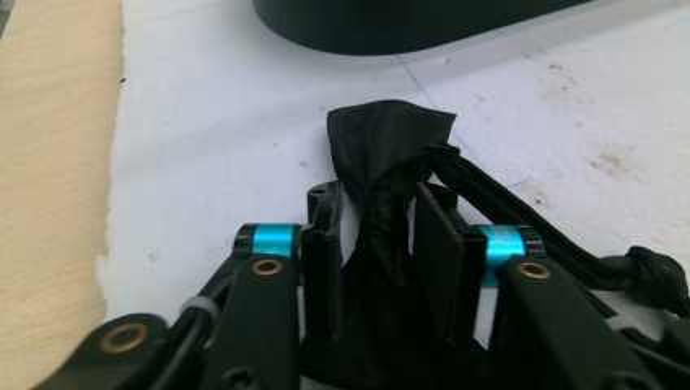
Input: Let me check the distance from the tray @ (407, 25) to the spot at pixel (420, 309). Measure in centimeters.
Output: Between the tray @ (407, 25) and the spot at pixel (420, 309), the distance is 13.0 centimeters.
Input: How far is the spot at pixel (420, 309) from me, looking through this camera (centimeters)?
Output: The depth of the spot at pixel (420, 309) is 8.6 centimeters.
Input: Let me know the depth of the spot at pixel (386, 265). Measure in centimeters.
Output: Seen from the camera, the spot at pixel (386, 265) lies at a depth of 9.2 centimeters.
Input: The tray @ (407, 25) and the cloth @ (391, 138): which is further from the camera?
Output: Of the tray @ (407, 25) and the cloth @ (391, 138), the one with the larger depth is the tray.
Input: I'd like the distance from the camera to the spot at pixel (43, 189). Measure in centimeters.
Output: Looking through the camera, the spot at pixel (43, 189) is about 16.5 centimeters away.
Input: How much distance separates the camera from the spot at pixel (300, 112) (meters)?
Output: The spot at pixel (300, 112) sits 0.156 meters from the camera.
